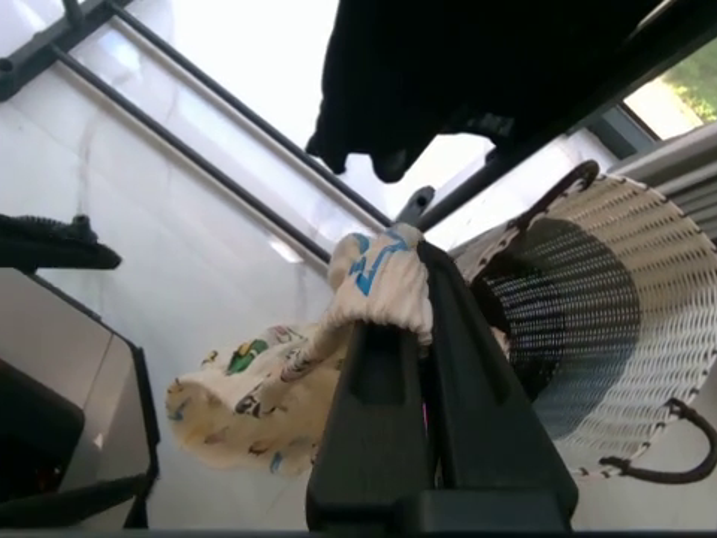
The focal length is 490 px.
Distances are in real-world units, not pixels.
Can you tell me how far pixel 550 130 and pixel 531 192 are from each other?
67.3 centimetres

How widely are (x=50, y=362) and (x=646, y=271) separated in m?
0.884

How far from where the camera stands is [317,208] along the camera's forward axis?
98.0 cm

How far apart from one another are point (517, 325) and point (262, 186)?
0.591 m

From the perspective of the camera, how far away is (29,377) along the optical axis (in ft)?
1.858

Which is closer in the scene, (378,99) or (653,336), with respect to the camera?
(378,99)

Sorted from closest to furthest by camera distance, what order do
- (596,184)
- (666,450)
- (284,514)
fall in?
1. (596,184)
2. (284,514)
3. (666,450)

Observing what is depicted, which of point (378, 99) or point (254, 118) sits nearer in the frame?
point (378, 99)

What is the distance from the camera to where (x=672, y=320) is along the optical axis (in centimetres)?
76.4

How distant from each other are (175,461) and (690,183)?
1.135 meters

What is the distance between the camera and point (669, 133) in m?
1.213

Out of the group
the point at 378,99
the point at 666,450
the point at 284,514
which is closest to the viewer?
the point at 378,99

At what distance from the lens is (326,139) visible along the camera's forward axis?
1.942 feet

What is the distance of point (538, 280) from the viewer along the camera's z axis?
944 mm

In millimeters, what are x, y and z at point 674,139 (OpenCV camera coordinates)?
(704, -288, 1059)

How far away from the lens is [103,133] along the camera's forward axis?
0.889 meters

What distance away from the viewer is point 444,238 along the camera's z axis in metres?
1.059

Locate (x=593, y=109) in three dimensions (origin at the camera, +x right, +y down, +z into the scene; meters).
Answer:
(0.228, -0.154, 0.464)

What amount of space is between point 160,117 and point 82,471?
25.18 inches

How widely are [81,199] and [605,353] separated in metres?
0.955

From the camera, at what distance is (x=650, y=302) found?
2.664ft

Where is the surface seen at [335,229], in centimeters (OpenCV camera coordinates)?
(-4.6, -8.0, 98.6)

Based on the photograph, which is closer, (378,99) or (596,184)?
(378,99)
